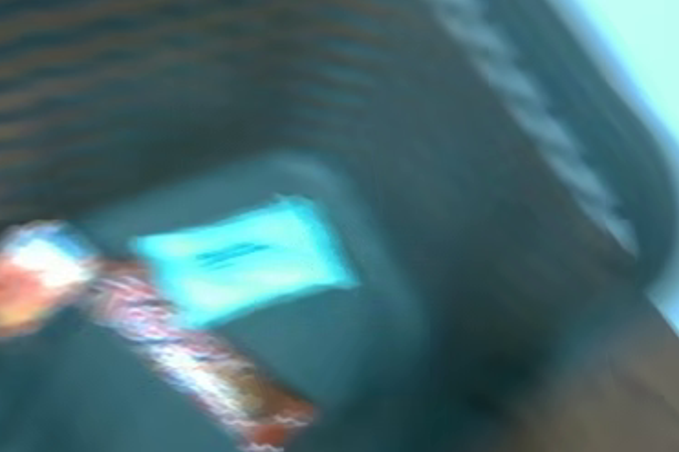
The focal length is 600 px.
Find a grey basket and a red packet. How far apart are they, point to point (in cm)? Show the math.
Grey basket: at (2, 105), depth ≈ 31.4 cm
Red packet: at (258, 412), depth ≈ 43.5 cm
Gap in the image plane ≈ 21.6 cm
Depth gap = 43.5 - 31.4 = 12.1 cm
Straight-line distance = √(gap in the image plane² + depth gap²) = √(21.6² + 12.1²) = 24.8 cm
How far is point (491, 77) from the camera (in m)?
0.349
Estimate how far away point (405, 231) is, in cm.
47.7
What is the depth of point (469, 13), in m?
0.341
